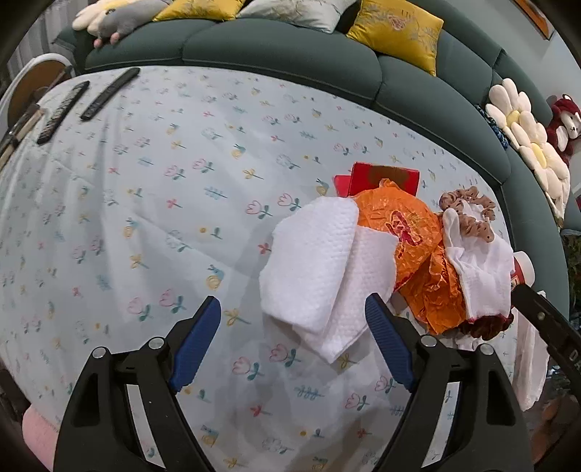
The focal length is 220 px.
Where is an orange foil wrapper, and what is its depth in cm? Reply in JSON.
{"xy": [388, 208], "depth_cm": 17.1}
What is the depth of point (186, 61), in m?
0.553
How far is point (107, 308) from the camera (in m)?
0.135
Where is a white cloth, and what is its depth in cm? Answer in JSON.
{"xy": [299, 281], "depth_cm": 13.3}
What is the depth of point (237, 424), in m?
0.123
